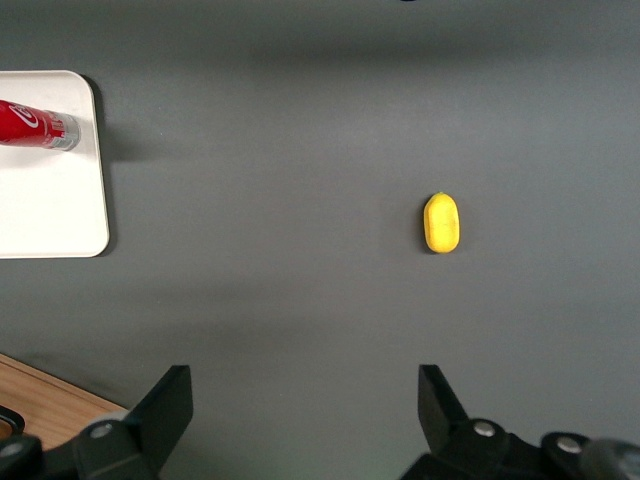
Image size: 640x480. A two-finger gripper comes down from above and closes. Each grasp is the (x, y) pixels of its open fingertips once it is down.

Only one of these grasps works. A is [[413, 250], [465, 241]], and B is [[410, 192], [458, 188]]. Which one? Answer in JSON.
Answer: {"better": "A", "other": "slips"}

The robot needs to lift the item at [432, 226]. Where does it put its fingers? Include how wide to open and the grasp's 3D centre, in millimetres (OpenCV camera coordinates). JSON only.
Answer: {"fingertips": [[408, 221], [466, 223]], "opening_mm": 86, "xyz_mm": [166, -27, 566]}

